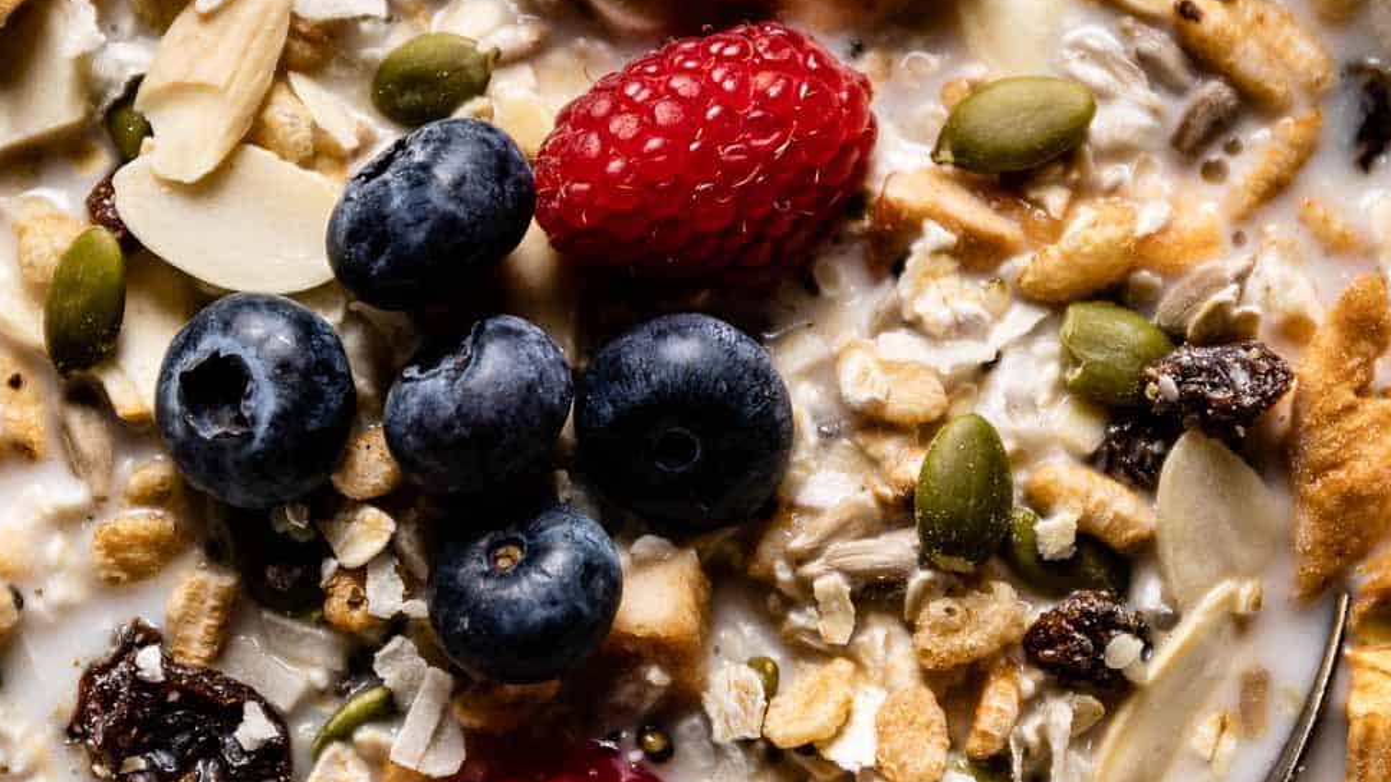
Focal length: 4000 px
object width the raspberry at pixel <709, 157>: 0.017 m
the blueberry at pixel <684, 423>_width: 0.015 m
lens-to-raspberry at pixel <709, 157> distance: 0.271 m
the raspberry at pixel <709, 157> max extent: 0.024 m
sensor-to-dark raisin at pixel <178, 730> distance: 0.282 m
